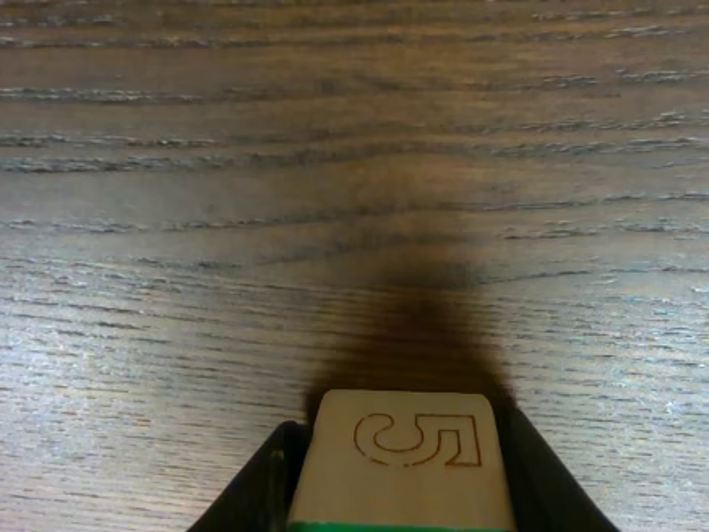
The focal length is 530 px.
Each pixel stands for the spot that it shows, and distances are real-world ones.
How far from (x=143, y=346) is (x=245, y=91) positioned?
5.1 centimetres

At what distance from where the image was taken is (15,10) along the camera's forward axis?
7.5 cm

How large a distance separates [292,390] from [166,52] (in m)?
0.06

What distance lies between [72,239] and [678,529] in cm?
12.9

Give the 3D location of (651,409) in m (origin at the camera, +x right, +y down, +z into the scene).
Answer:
(0.054, 0.026, 0.091)

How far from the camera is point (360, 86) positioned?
0.241 ft

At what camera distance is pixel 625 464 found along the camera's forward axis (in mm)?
98

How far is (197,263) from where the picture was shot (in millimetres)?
89

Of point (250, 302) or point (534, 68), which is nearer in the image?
point (534, 68)

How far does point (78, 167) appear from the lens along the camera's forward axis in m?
0.08

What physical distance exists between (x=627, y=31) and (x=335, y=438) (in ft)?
0.23

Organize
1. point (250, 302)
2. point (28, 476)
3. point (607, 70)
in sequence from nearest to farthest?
point (607, 70)
point (250, 302)
point (28, 476)

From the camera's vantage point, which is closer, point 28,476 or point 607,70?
point 607,70

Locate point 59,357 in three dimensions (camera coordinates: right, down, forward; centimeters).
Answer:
(-5.5, 1.7, 10.1)

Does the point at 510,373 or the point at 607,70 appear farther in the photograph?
the point at 510,373

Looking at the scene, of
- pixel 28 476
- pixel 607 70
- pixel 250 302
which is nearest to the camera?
pixel 607 70

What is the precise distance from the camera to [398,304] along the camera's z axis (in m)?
0.09

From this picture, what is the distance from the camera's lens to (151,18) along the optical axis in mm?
73

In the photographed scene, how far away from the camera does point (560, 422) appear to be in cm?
9.5

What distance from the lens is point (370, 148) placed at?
0.252ft

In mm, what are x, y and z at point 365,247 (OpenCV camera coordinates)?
(2, -3, 84)

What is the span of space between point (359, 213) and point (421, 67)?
2.3 cm
